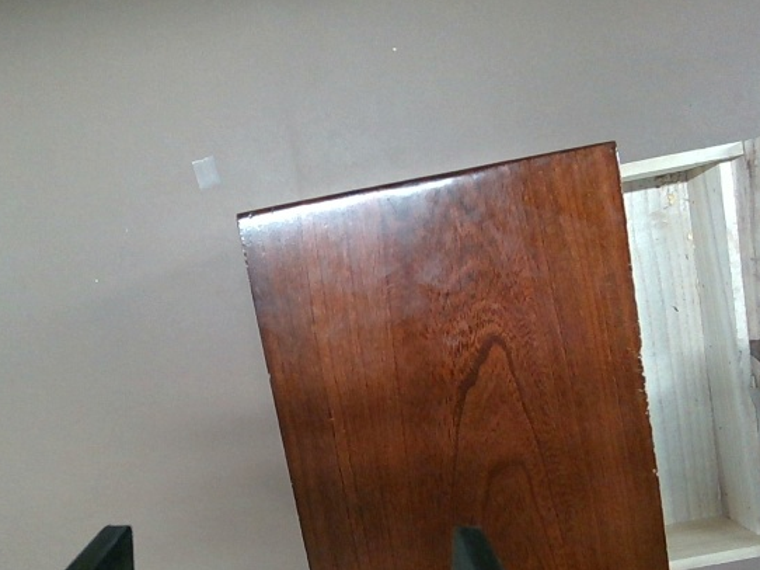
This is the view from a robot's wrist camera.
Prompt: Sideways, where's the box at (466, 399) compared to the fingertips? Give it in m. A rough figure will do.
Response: right by 0.11m

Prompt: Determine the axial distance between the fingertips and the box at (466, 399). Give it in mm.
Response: 212mm

